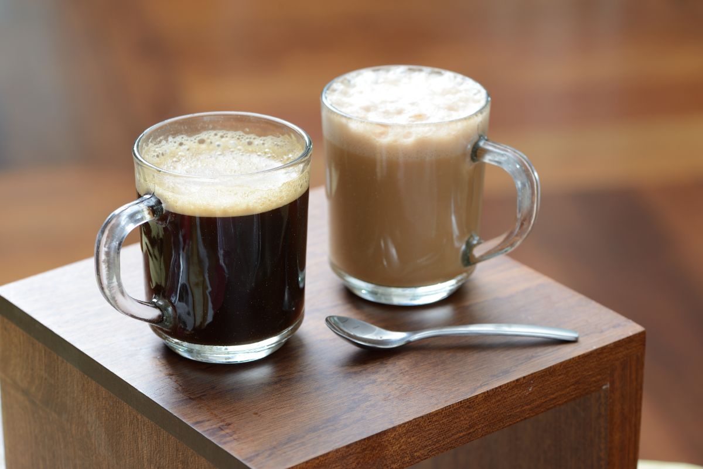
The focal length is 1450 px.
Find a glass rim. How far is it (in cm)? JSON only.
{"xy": [224, 113], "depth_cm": 68.8}
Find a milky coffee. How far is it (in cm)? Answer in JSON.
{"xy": [402, 173], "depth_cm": 68.3}
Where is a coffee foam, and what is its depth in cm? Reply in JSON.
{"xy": [222, 173], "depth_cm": 64.8}
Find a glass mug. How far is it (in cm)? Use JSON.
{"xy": [215, 235], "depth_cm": 63.1}
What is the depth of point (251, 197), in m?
0.630
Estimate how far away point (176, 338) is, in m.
0.662
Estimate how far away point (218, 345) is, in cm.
65.7
